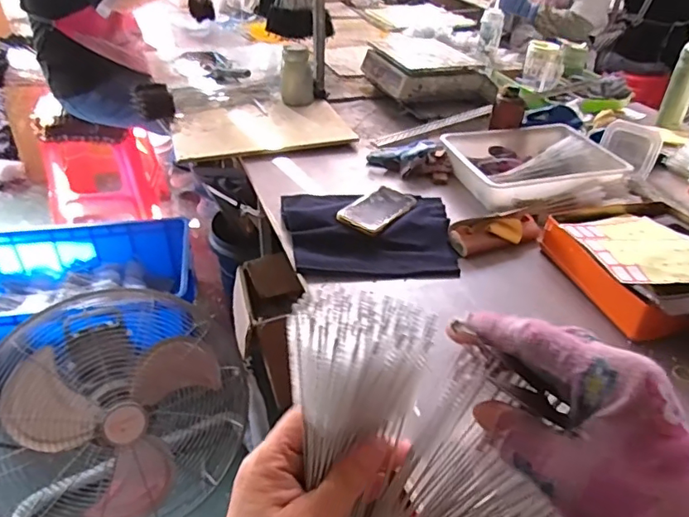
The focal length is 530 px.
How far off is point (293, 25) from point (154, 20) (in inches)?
22.23

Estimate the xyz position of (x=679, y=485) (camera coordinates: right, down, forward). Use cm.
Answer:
(12.7, 8.6, 19.2)

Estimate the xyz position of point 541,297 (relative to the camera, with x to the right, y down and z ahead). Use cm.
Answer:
(29.9, 6.0, 78.2)

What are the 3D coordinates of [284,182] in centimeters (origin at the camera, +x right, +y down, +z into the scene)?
(-11.5, -14.7, 103.1)

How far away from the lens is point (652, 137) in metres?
1.029

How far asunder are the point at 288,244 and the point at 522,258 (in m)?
0.388

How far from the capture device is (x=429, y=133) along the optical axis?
121.6 centimetres

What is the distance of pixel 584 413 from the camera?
21.9 centimetres

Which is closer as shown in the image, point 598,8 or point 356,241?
point 356,241

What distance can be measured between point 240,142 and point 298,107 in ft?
0.680

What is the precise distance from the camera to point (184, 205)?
215.1 cm

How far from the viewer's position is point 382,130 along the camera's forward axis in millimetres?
1262

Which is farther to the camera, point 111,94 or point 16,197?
point 16,197

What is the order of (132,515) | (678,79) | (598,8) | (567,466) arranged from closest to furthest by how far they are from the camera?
(567,466), (132,515), (678,79), (598,8)

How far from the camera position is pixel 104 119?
1.630 meters

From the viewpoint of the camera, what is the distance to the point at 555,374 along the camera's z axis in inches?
8.87

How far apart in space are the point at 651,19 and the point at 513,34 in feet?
2.086

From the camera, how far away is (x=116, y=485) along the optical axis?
103.7 centimetres

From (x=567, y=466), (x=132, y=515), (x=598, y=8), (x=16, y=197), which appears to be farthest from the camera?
(x=16, y=197)

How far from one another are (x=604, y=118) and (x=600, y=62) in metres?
1.276

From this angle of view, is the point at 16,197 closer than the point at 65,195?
No

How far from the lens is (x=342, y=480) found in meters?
0.280

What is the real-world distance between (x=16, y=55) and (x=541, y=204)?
1.897m
